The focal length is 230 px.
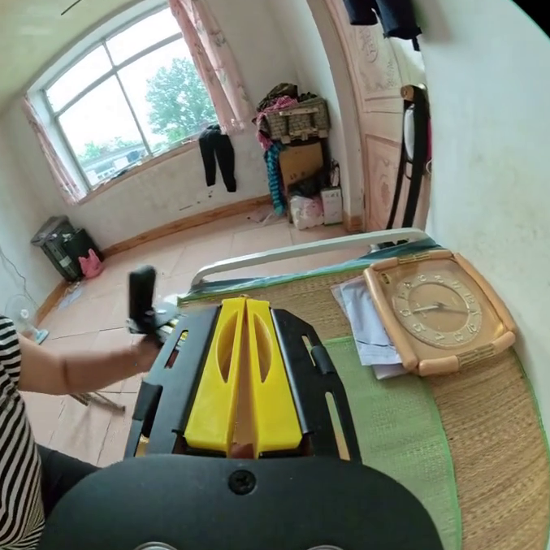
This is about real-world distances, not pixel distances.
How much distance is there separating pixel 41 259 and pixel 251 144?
481.4cm

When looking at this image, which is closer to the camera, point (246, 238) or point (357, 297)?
point (357, 297)

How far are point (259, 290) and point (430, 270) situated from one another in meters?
0.732

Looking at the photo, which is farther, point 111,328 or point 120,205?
point 120,205

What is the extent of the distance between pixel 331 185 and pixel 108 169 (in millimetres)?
4026

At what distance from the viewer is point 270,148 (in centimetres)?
258.4

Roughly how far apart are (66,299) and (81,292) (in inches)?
20.72

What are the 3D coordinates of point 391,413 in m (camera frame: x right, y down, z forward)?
(0.334, 0.357, 0.506)

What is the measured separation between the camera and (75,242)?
3.565 meters

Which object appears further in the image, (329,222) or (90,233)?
(90,233)

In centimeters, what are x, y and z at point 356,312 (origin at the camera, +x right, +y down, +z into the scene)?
(29.5, 12.6, 79.2)

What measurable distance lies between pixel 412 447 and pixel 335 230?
2.578 meters

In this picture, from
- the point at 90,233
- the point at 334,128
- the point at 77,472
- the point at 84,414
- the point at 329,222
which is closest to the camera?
the point at 77,472

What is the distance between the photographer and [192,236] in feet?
12.095

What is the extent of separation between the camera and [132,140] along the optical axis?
126.84 inches

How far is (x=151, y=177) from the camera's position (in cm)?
342.9

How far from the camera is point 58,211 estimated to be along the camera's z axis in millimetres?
3432

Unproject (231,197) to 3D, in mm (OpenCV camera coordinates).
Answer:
(-708, -1342, 3786)

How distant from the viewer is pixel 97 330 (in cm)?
229.4

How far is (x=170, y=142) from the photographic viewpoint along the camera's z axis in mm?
3338

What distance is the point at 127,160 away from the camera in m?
3.428

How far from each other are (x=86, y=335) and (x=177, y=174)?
2.895 meters

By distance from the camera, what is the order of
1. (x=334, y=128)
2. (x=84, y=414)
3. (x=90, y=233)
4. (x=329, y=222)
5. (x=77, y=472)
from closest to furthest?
1. (x=77, y=472)
2. (x=84, y=414)
3. (x=334, y=128)
4. (x=329, y=222)
5. (x=90, y=233)
